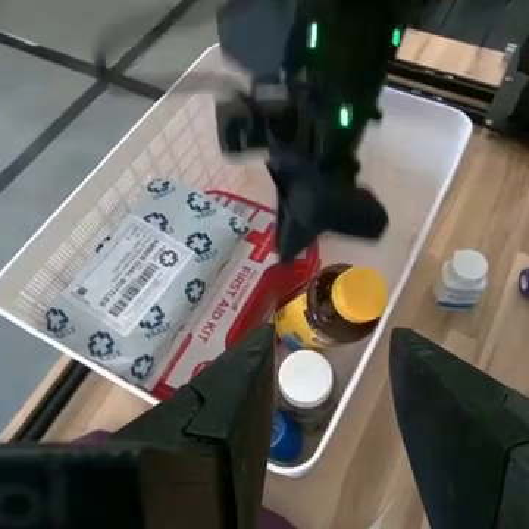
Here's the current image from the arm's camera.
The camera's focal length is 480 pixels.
In the real world, how wide is the white-capped bottle seen at (x=465, y=269) in cm? No need to be exact. Leave out the unit. Answer: 5
